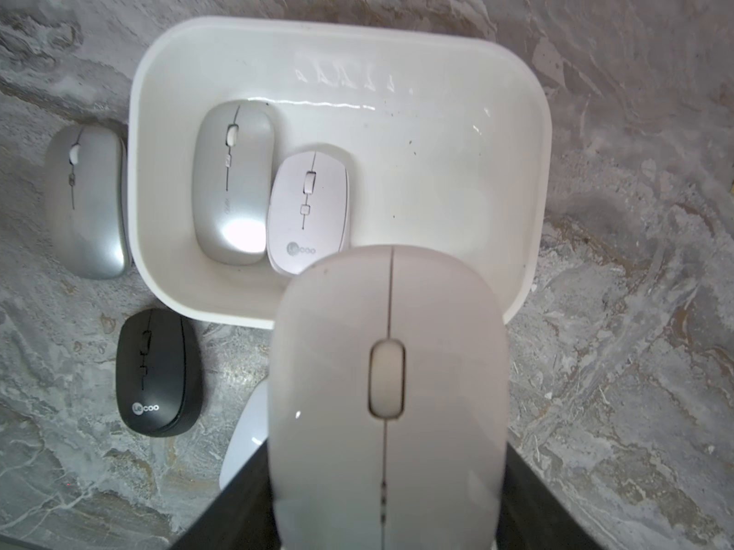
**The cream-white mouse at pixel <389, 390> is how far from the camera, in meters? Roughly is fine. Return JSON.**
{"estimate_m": 0.07}

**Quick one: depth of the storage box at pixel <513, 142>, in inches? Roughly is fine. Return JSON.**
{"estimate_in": 8}

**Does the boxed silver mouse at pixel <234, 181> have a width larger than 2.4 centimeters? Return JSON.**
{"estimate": true}

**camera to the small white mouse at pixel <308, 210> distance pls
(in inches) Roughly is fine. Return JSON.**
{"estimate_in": 9}

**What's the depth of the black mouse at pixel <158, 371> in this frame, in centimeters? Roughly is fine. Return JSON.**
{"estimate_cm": 24}

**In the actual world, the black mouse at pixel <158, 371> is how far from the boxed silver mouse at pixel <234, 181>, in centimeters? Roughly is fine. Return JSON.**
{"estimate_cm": 15}

